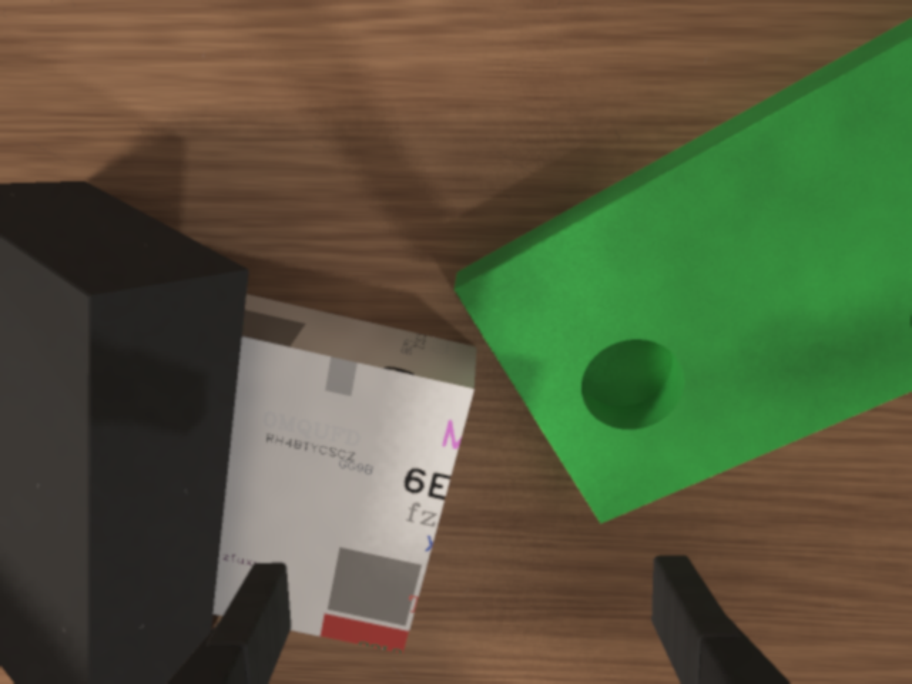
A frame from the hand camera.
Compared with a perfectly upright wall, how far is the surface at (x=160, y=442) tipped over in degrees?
Roughly 32 deg.
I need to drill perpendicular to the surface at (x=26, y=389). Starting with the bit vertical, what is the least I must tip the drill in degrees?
Roughly 32 deg.
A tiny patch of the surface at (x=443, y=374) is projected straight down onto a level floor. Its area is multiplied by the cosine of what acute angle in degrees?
Roughly 90 deg.
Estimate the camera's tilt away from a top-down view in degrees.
Roughly 24 deg.
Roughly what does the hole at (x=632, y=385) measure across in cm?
Roughly 3.4 cm.
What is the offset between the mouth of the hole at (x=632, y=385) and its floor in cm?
Roughly 1.7 cm.
